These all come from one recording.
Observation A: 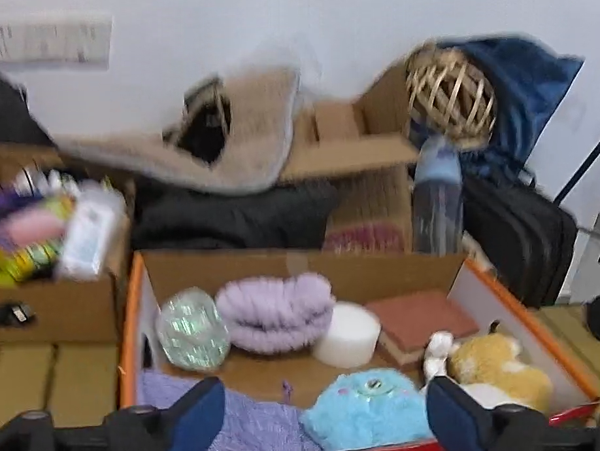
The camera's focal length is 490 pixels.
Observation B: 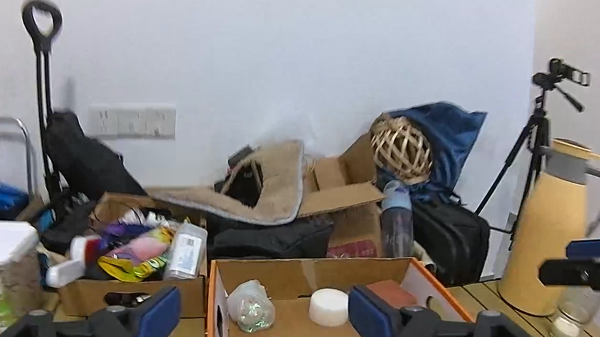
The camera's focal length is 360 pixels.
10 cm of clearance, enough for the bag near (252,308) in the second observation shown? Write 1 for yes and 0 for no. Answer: 1
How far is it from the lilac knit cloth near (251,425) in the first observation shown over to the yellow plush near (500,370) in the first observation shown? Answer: Around 19.4 cm.
